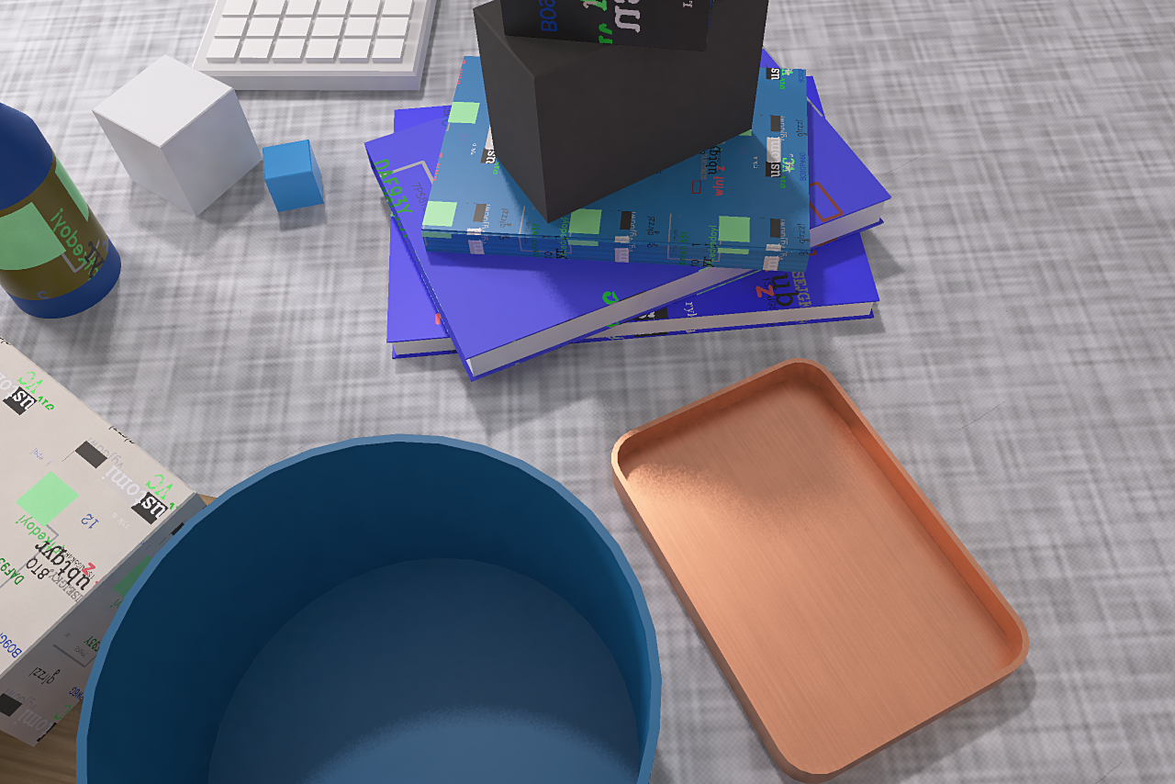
Determine whether the cube located at 179,134 or the box located at 613,104 is closer to the camera.
Answer: The box.
Need to know if point 372,465 is further from the camera than the tray located at 814,568.
Answer: No.
From the camera, how far is the block located at 292,175?
Answer: 51.4 cm.
What's the z-distance of point 562,101 from the camera?
Answer: 40.7 cm.
